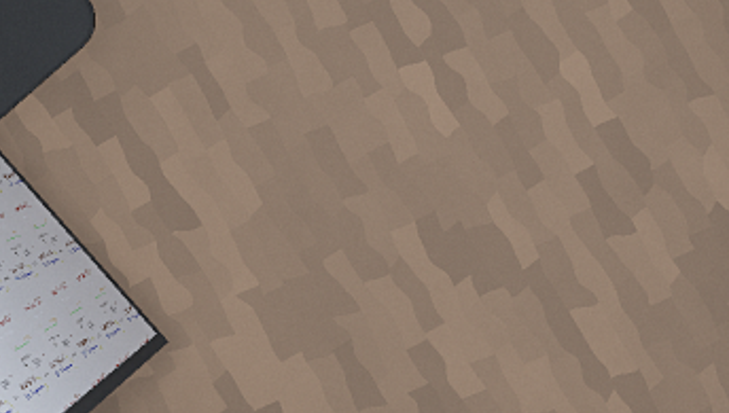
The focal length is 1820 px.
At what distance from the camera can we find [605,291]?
51.21 inches

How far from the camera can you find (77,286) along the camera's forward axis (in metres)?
1.11

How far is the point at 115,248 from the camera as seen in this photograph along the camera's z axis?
1.33m

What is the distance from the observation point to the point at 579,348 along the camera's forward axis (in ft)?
4.29
